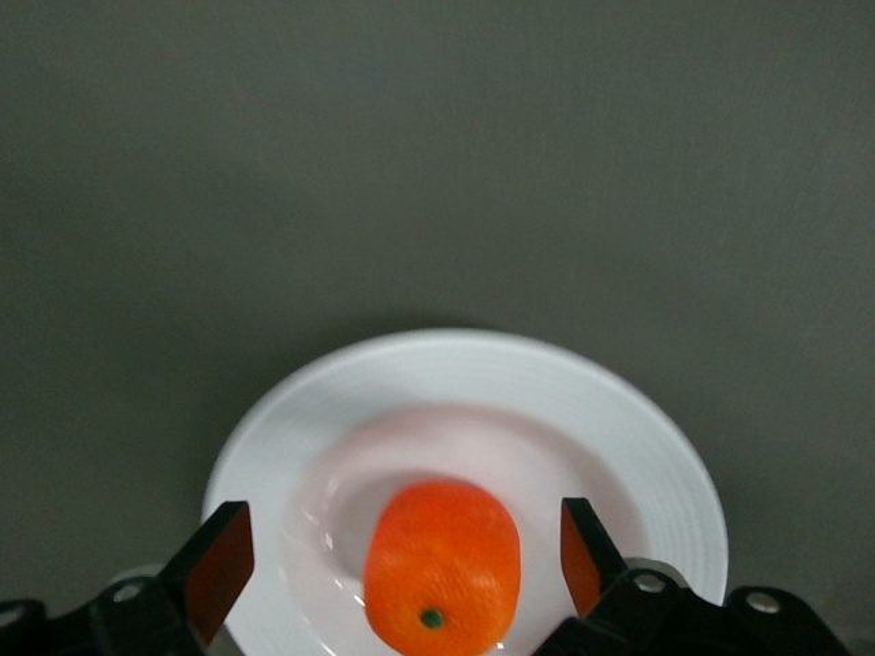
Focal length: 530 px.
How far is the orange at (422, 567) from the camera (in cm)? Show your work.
Actual size ~ 6.1 cm
Edge pixels: (364, 567), (520, 567)
Size in the image = 520 - 364 = 156 px
Depth = focal length * actual size / size in the image = 530 * 6.1 / 156 = 20.7 cm
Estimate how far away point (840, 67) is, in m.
0.183
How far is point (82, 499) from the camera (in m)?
0.262
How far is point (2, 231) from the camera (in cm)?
22.3
